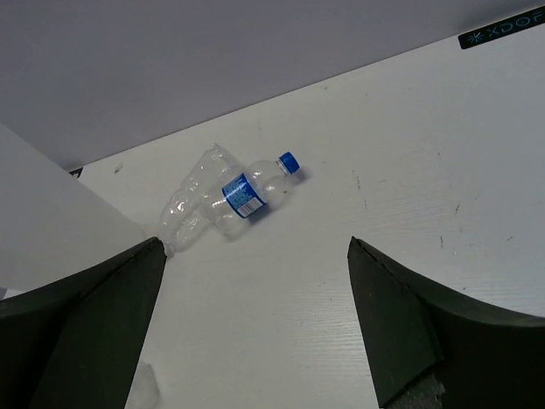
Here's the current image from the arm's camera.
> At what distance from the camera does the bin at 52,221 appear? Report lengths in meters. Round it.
0.46
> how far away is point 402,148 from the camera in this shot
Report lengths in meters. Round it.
0.46
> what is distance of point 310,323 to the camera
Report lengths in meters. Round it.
0.41
